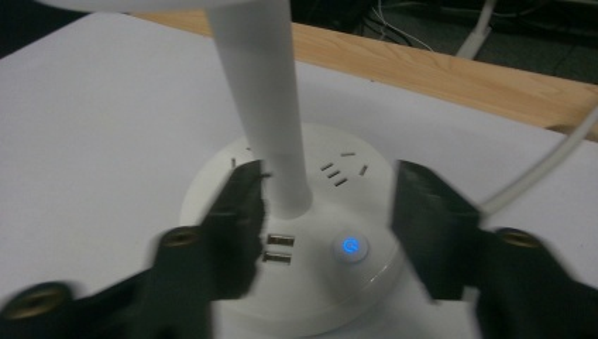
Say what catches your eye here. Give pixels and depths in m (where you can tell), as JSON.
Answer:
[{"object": "white cable", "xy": [543, 170]}, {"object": "stem", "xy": [264, 106], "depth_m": 0.101}]

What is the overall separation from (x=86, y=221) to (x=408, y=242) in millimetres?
202

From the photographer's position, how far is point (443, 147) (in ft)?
0.68

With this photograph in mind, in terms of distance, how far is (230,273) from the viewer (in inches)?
2.95

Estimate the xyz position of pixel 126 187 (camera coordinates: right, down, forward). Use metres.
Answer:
(-0.120, 0.012, 0.212)

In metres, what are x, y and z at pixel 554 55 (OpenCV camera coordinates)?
(1.103, -0.491, 1.303)

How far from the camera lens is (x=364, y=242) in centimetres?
13.7

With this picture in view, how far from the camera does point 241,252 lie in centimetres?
7.4

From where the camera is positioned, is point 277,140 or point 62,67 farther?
point 62,67

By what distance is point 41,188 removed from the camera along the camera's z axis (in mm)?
219

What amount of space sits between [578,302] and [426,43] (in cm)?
163.0

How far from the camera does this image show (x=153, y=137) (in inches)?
9.54

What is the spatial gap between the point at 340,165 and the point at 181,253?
4.54 inches

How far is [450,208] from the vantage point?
0.234 ft

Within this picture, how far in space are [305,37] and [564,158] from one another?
0.27 m

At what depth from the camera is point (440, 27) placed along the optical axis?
1522mm

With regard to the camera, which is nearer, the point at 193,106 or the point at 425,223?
the point at 425,223

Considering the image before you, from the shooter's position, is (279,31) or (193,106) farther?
(193,106)
